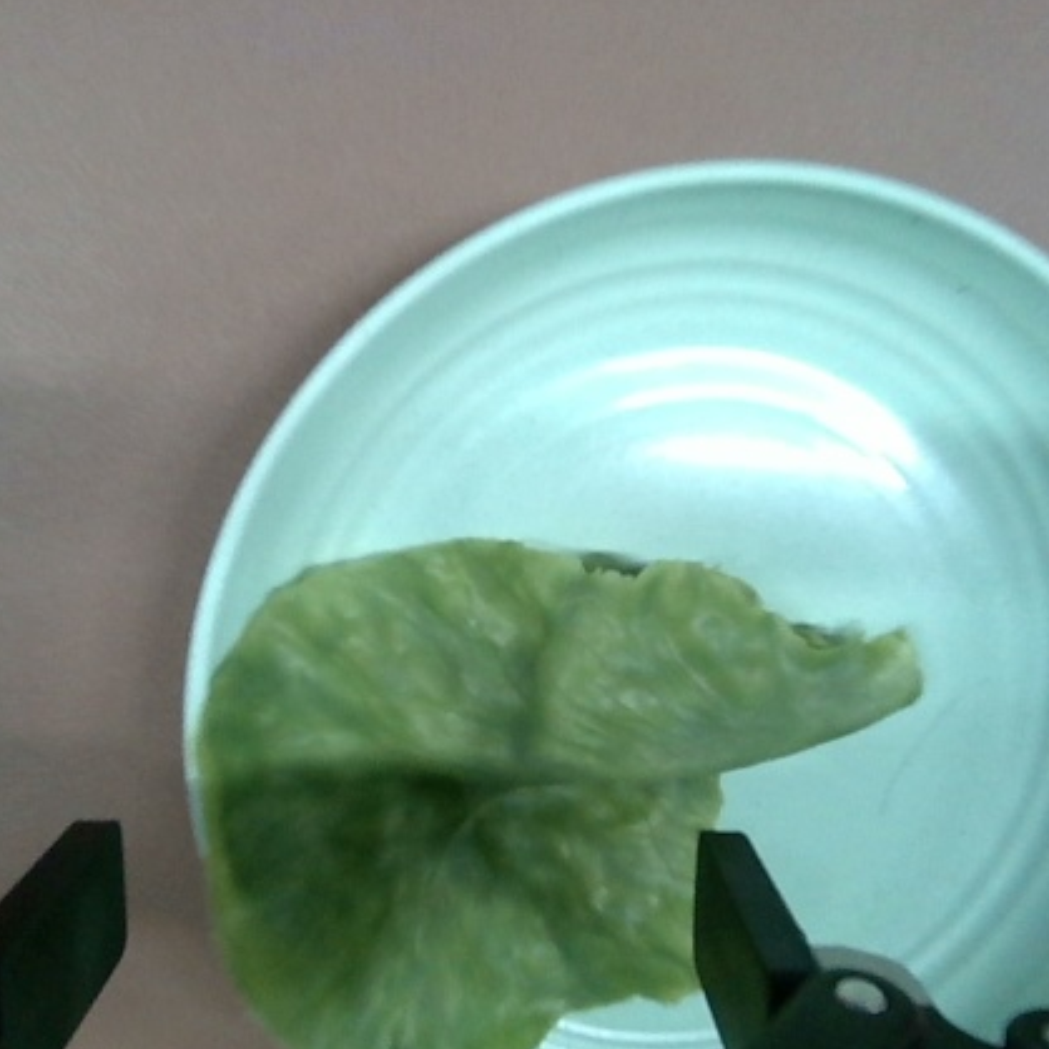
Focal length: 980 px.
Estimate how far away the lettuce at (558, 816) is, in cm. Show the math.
Real size ≈ 9.4 cm
Opposite edges: (558, 550), (558, 1020)
Size in the image = 1020 - 550 = 470 px
Distance from the camera = focal length × real size / size in the image = 980 × 9.4 / 470 = 19.6 cm
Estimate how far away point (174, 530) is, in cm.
19.7
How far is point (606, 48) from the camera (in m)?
0.196
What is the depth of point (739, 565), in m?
0.206
